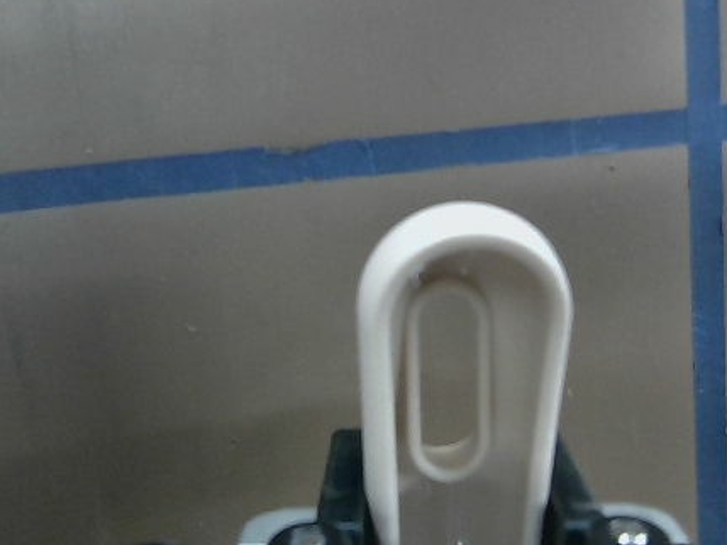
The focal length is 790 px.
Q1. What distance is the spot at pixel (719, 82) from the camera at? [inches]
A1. Around 8.2 in.

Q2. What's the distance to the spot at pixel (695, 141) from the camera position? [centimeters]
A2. I'd say 21.1 cm.

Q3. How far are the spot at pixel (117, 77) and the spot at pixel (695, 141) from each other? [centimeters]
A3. 15.2 cm or so.

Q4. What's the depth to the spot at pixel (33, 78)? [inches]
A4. Approximately 7.8 in.

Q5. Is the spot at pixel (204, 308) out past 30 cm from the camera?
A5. No

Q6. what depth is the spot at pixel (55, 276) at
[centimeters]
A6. That's 20.6 cm.

